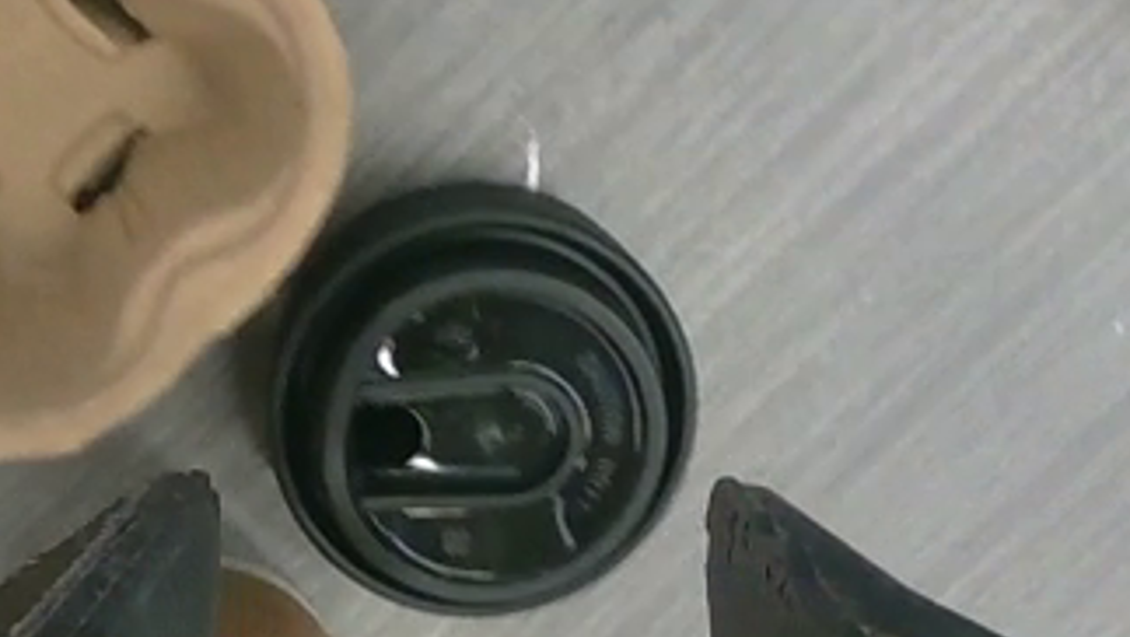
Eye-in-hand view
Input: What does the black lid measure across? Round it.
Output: approximately 9 centimetres
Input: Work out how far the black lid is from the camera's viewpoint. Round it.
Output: approximately 27 centimetres
